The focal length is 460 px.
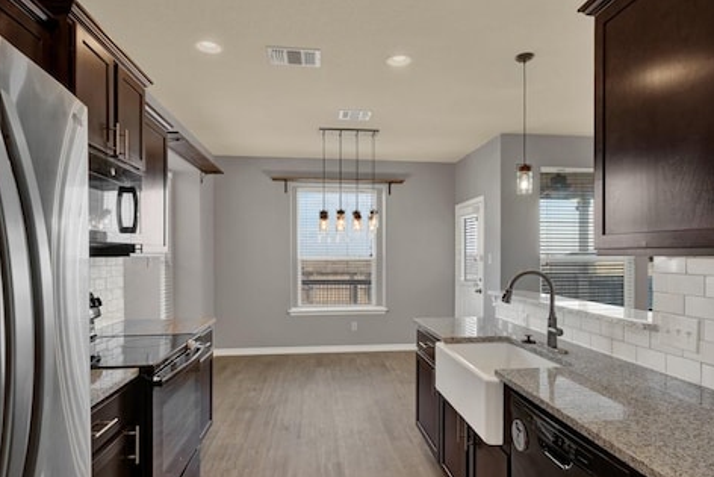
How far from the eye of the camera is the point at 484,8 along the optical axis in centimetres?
255

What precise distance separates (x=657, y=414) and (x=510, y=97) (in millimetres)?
3228

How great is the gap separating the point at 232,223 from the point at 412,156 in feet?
8.84

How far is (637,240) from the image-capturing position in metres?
1.48

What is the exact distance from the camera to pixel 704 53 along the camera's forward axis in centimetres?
121

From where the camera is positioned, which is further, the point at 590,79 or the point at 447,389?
the point at 590,79

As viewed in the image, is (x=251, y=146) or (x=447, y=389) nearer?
(x=447, y=389)

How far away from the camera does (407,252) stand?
6742 mm

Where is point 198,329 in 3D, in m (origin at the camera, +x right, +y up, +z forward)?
(-1.01, -0.59, 3.01)

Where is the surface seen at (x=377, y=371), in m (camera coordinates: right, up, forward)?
(0.26, -1.63, 5.49)

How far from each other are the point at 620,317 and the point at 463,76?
7.24ft

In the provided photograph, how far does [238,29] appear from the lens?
290 centimetres

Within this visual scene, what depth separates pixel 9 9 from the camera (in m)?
1.75

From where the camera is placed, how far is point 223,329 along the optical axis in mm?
6468

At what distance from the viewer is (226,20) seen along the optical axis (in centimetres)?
280

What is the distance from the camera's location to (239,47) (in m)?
3.14

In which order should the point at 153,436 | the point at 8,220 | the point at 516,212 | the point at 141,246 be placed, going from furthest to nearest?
1. the point at 516,212
2. the point at 141,246
3. the point at 153,436
4. the point at 8,220

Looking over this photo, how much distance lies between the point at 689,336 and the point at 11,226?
2127mm

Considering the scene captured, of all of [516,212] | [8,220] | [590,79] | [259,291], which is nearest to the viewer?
[8,220]

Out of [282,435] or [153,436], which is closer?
[153,436]

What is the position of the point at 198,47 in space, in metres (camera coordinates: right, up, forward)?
(-1.03, 1.25, 3.16)

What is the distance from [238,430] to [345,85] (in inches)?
116

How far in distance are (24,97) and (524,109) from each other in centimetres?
416
